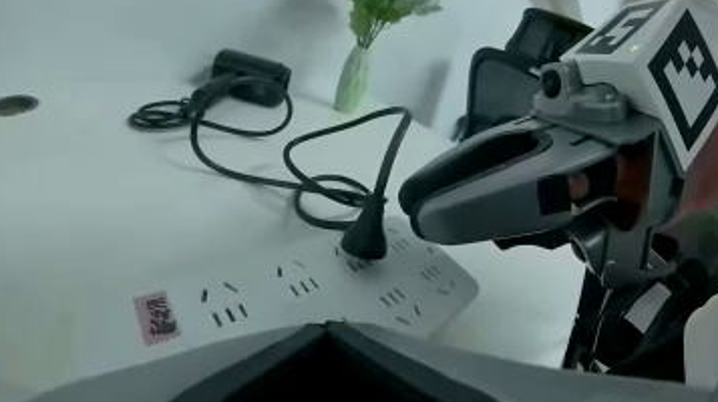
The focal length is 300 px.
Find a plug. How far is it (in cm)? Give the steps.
Pixel: (365, 236)
Edges: (364, 202), (364, 258)
Apparent span = 258 - 202 = 56 px
Real span ≈ 3.3 cm
Distance from the camera = focal length · real span / apparent span = 300 · 3.3 / 56 = 17.7 cm
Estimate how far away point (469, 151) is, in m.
0.19
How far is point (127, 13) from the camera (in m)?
0.39
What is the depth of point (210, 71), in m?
0.52
